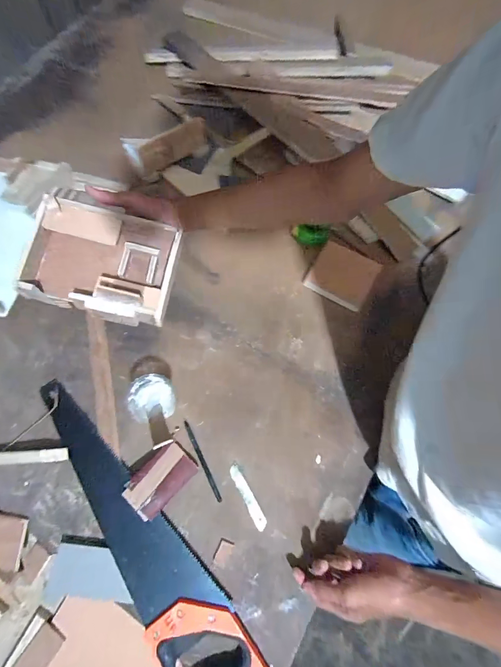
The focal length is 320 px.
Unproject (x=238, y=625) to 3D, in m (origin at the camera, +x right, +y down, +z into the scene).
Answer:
(-0.020, 0.403, 0.430)

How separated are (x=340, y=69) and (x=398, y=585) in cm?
99.9

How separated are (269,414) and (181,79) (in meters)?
0.872

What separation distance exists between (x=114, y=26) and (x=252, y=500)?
1.339m

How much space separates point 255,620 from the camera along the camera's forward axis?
451 millimetres

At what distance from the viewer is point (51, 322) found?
1.830 ft

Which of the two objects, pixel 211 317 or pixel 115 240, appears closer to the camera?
pixel 115 240

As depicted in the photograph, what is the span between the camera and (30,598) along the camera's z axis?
1.527 ft

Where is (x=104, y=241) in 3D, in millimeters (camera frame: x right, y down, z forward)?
(-222, -137, 455)

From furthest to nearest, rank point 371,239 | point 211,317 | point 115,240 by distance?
1. point 371,239
2. point 211,317
3. point 115,240

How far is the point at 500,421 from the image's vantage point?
10.78 inches

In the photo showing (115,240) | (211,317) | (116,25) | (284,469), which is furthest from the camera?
(116,25)

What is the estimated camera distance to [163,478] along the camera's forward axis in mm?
471

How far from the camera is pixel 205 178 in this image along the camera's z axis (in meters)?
0.685

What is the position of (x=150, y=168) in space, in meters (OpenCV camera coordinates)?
(-0.215, -0.346, 0.648)

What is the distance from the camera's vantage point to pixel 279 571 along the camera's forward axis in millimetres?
476

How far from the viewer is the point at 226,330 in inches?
23.49

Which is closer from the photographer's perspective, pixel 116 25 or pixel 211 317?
pixel 211 317

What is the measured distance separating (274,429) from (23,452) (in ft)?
1.322

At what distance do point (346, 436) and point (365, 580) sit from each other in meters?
0.197

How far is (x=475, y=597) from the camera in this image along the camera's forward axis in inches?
14.41

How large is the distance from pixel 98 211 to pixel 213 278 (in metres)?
0.245
